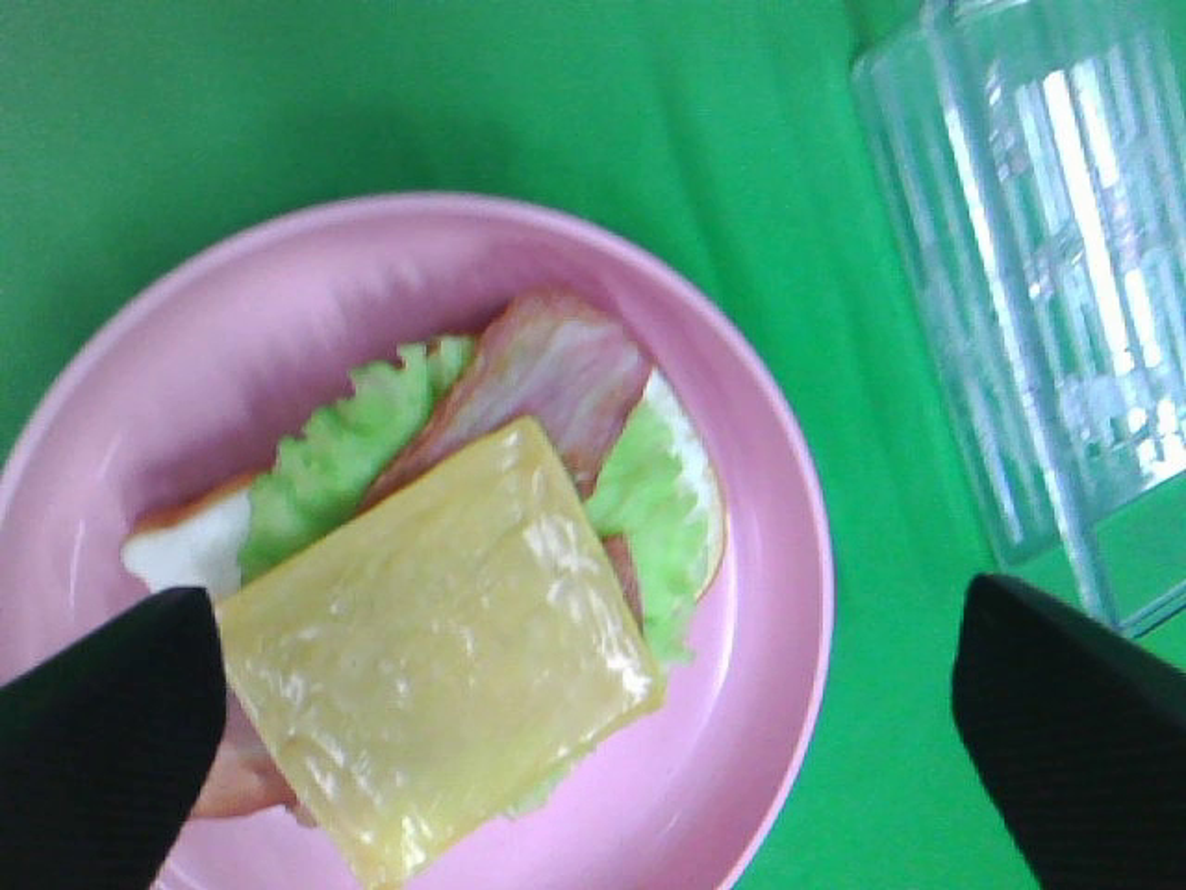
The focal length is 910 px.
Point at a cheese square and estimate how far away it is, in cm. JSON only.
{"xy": [447, 649], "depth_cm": 22.3}
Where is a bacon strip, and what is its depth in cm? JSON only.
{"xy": [558, 362], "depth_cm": 22.4}
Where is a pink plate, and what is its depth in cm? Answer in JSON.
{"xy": [215, 362], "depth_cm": 22.0}
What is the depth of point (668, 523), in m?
0.240
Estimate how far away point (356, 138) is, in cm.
23.7
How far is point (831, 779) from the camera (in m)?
0.297
